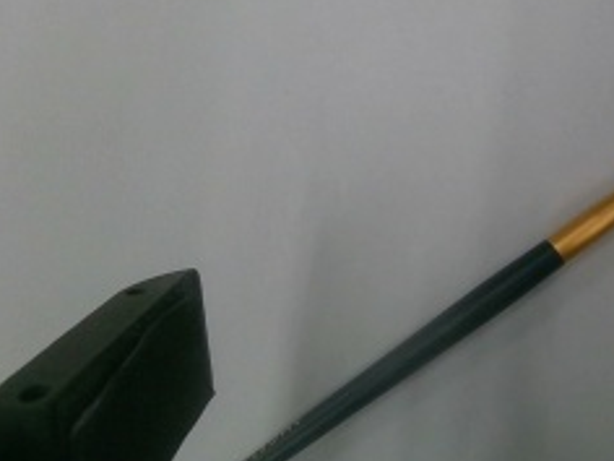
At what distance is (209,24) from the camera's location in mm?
158

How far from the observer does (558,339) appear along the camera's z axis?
0.129m

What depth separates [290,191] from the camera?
14.8 cm

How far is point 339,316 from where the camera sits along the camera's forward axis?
0.142 metres

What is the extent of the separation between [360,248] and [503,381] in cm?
4.8

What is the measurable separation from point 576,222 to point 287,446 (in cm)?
8.9

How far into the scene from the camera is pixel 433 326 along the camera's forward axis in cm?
13.3

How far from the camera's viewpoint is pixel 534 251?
0.128 m

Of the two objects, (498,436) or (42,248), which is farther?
(42,248)

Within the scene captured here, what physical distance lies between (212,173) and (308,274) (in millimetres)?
37

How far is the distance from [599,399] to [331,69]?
107 mm

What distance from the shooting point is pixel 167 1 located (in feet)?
0.529

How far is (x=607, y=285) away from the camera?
12.8 cm

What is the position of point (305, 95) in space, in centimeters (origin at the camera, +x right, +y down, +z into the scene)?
(0.0, -3.5, 15.0)

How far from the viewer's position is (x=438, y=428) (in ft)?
0.438

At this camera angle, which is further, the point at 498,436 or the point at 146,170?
the point at 146,170

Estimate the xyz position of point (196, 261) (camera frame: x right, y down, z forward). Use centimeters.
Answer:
(-2.8, 0.8, 15.2)

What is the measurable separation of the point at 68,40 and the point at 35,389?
0.126 m

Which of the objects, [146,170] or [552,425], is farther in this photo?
[146,170]

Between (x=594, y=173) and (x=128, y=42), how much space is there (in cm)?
12.7

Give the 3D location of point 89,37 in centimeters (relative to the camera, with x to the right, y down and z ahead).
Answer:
(-5.7, -5.2, 16.5)
